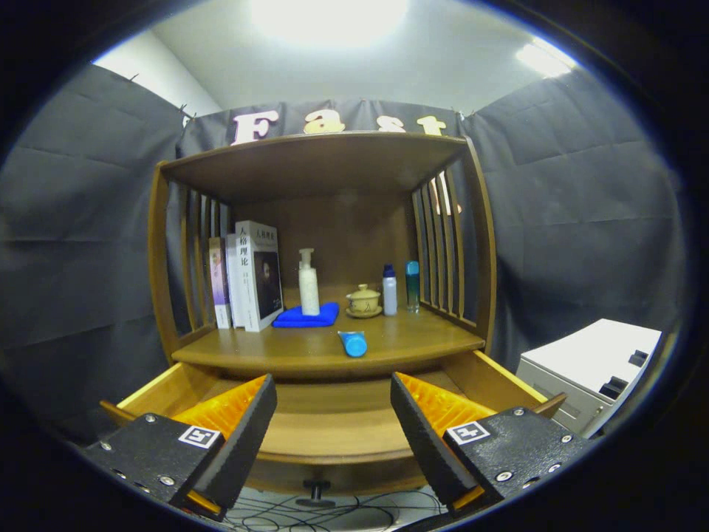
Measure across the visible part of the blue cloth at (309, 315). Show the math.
Real span ≈ 14.3 cm
Opposite edges: (276, 319), (337, 313)
Span in the image = √((337 - 276)² + (319 - 313)²) = 61 px
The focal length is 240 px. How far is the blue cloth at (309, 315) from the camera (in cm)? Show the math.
Depth = focal length · real span / span in the image = 240 · 14.3 / 61 = 56.3 cm
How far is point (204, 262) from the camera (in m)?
0.509
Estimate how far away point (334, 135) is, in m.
0.319
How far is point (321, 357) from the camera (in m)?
0.348
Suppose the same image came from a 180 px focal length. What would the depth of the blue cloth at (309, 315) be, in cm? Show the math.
Depth = focal length · real span / span in the image = 180 · 14.3 / 61 = 42.2 cm
